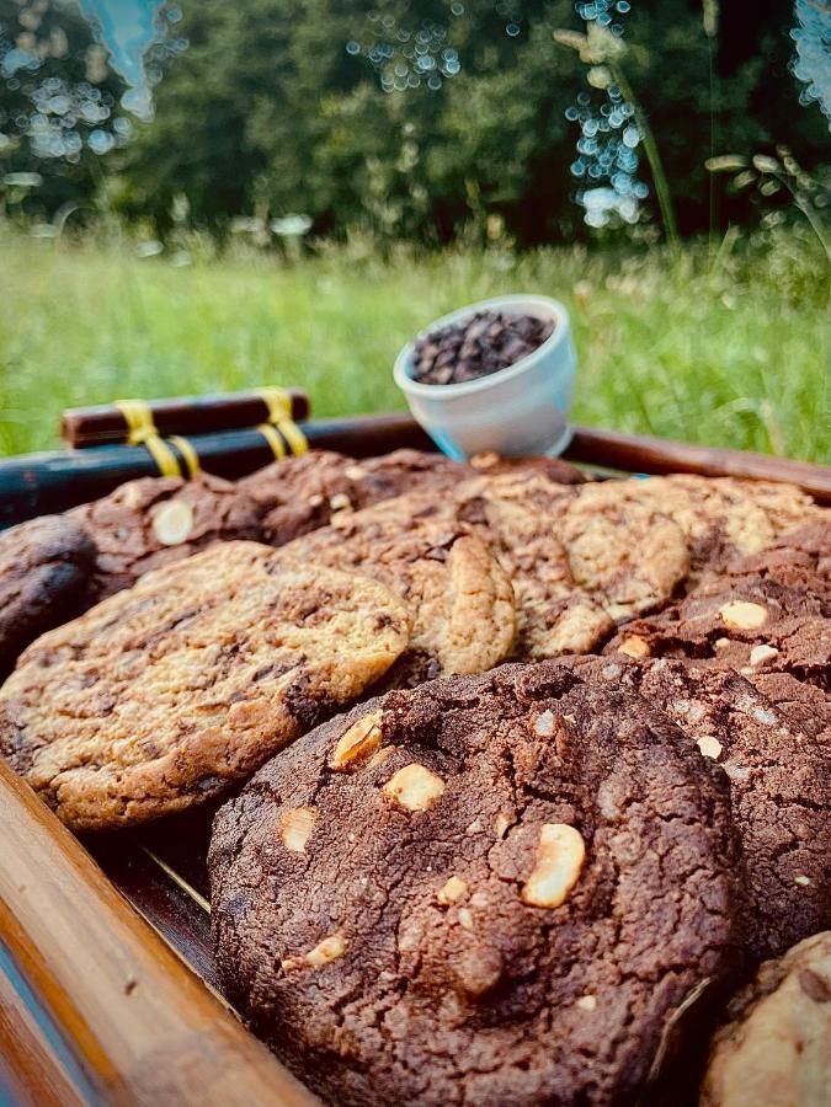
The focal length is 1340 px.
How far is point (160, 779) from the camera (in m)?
0.358
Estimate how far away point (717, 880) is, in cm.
29.4
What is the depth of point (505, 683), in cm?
33.7
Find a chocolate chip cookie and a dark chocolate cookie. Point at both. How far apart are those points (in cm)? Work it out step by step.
Chocolate chip cookie: at (512, 551), depth ~ 43.6 cm
Dark chocolate cookie: at (339, 487), depth ~ 49.1 cm
Gap across the image ~ 6.4 cm
Depth gap = 49.1 - 43.6 = 5.5 cm
Total distance = sqrt(gap across the image**2 + depth gap**2) = sqrt(6.4**2 + 5.5**2) = 8.4 cm
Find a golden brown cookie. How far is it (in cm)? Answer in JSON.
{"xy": [717, 513], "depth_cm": 45.7}
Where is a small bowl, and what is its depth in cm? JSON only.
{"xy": [501, 394], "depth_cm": 55.4}
